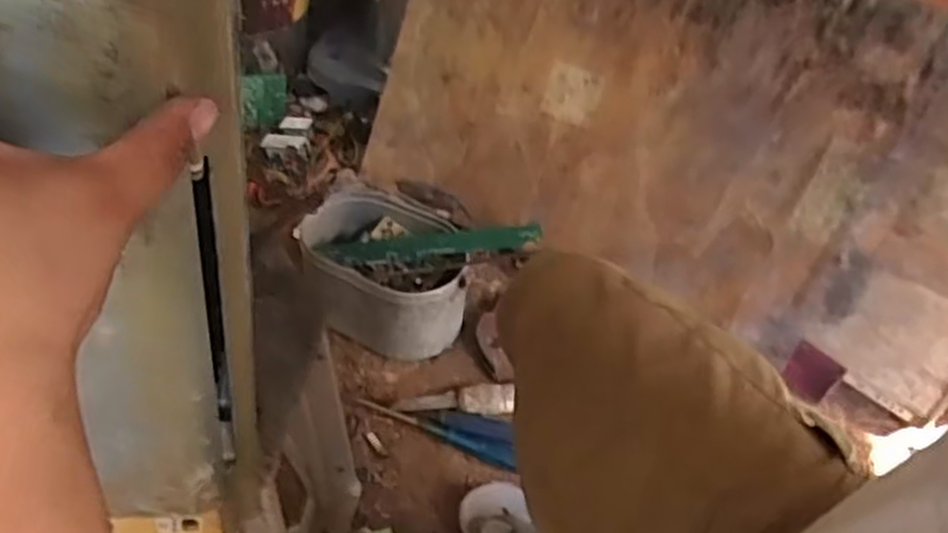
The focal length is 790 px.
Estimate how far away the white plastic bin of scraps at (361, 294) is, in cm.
108.4
